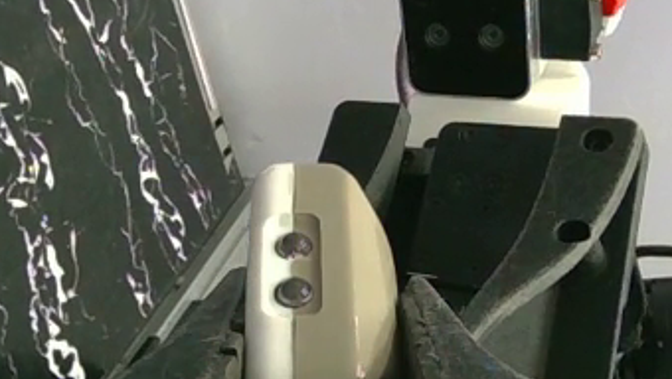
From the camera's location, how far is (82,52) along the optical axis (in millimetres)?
562

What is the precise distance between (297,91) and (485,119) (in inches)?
20.28

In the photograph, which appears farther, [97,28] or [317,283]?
[97,28]

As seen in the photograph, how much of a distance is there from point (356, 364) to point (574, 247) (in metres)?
0.11

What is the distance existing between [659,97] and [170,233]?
0.41 m

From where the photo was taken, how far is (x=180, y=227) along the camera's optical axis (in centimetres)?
66.9

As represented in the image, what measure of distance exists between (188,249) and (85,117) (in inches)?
6.34

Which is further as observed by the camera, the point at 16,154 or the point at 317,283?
the point at 16,154

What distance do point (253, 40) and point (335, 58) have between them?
0.246 feet

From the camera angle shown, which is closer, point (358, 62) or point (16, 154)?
point (16, 154)

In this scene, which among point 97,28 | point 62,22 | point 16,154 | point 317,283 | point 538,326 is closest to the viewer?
point 317,283

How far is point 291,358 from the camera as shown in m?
0.11

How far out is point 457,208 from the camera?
0.798 ft

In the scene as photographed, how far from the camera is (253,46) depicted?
0.77 m

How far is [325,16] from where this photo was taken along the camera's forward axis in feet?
2.42

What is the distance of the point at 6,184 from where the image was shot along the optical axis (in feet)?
1.58

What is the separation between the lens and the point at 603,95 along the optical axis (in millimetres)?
710

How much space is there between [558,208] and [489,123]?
0.162 ft

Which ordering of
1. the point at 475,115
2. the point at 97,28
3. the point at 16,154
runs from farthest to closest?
the point at 97,28 → the point at 16,154 → the point at 475,115

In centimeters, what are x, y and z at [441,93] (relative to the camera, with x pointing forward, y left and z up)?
(28.0, -3.5, 3.1)

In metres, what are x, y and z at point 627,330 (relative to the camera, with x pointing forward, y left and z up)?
(0.278, -0.095, -0.046)

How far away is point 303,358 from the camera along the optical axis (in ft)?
0.35

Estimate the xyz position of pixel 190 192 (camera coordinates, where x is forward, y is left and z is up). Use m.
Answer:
(0.688, 0.116, -0.002)
